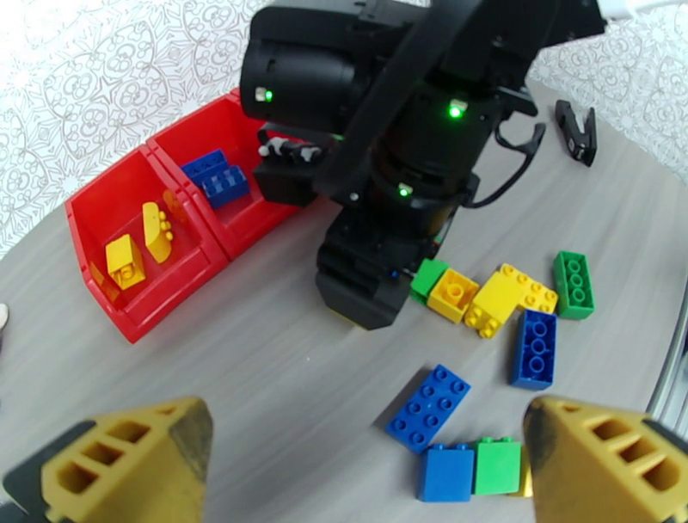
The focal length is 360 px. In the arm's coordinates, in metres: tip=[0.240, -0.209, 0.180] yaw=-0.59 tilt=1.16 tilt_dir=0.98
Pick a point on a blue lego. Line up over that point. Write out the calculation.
Blue lego: pixel (421, 418)
Where the gripper would land: (362, 469)
Gap right in the image ~ 0.042 m
Gap up in the image ~ 0.035 m
Image right, in the arm's axes = (cos(yaw), sin(yaw)) = (cos(-0.59), sin(-0.59)) = (0.831, -0.556)
Image up, in the arm's axes = (-sin(yaw), cos(yaw)) = (0.556, 0.831)
Move = gap right * image right + gap up * image up = 0.042 * (0.831, -0.556) + 0.035 * (0.556, 0.831) = (0.054, 0.006) m
Goal = tip + move = (0.240, -0.209) + (0.054, 0.006) = (0.294, -0.203) m
Length of the move = sqrt(0.054**2 + 0.006**2) = 0.054 m
Already lined up (within 0.02 m)? 0.054 >= 0.02, so no
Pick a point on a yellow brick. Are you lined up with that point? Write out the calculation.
Yellow brick: pixel (450, 298)
Where the gripper would land: (362, 469)
Gap right in the image ~ 0.072 m
Gap up in the image ~ 0.133 m
Image right, in the arm's axes = (cos(yaw), sin(yaw)) = (cos(-0.59), sin(-0.59)) = (0.831, -0.556)
Image up, in the arm's axes = (-sin(yaw), cos(yaw)) = (0.556, 0.831)
Move = gap right * image right + gap up * image up = 0.072 * (0.831, -0.556) + 0.133 * (0.556, 0.831) = (0.134, 0.070) m
Goal = tip + move = (0.240, -0.209) + (0.134, 0.070) = (0.374, -0.139) m
Length of the move = sqrt(0.134**2 + 0.070**2) = 0.151 m
Lined up (within 0.02 m)? 0.151 >= 0.02, so no
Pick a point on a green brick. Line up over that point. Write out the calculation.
Green brick: pixel (572, 271)
Where the gripper would land: (362, 469)
Gap right in the image ~ 0.200 m
Gap up in the image ~ 0.153 m
Image right, in the arm's axes = (cos(yaw), sin(yaw)) = (cos(-0.59), sin(-0.59)) = (0.831, -0.556)
Image up, in the arm's axes = (-sin(yaw), cos(yaw)) = (0.556, 0.831)
Move = gap right * image right + gap up * image up = 0.200 * (0.831, -0.556) + 0.153 * (0.556, 0.831) = (0.251, 0.016) m
Goal = tip + move = (0.240, -0.209) + (0.251, 0.016) = (0.491, -0.193) m
Length of the move = sqrt(0.251**2 + 0.016**2) = 0.252 m
Already lined up (within 0.02 m)? 0.252 >= 0.02, so no
